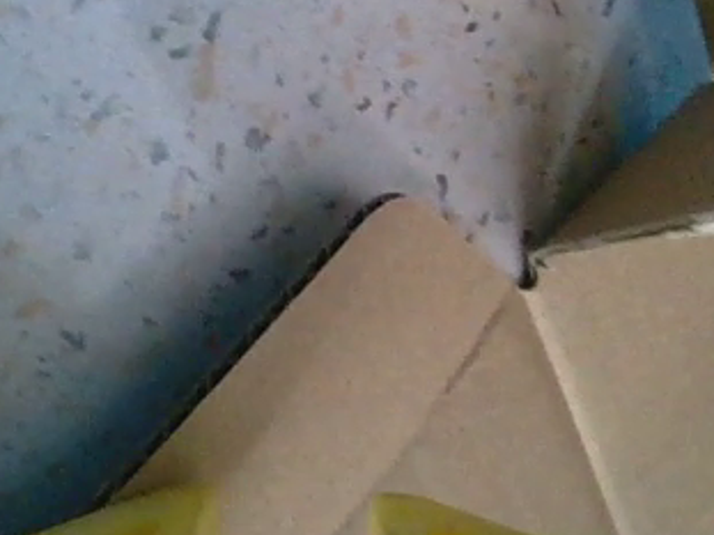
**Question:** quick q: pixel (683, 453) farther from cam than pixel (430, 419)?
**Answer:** Yes

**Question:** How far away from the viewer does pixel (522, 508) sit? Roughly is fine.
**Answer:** 154mm from the camera.

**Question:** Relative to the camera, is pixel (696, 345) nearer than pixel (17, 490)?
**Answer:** No

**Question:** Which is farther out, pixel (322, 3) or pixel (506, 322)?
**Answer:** Pixel (506, 322) is further away.

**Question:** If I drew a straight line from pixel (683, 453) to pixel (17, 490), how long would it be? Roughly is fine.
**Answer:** I'd say 152mm.

